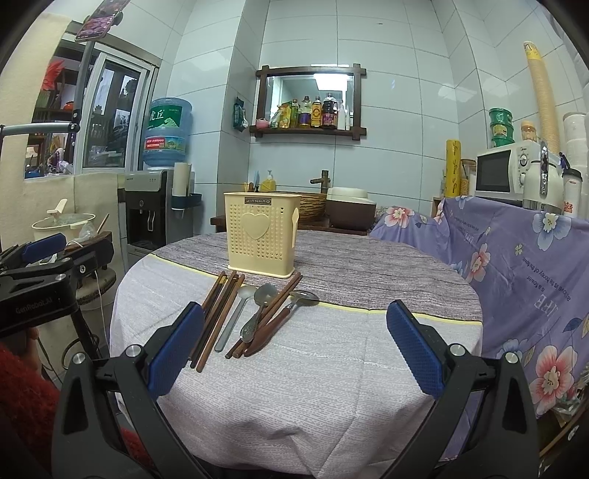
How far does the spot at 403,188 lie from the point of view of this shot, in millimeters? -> 1327 millimeters
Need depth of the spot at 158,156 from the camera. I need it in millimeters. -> 967 millimeters
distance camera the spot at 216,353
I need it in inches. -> 8.1 inches
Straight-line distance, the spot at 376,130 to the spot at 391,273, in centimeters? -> 117.5 centimeters
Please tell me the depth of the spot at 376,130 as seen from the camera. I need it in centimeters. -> 128.9 centimeters
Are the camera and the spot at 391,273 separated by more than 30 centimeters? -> yes
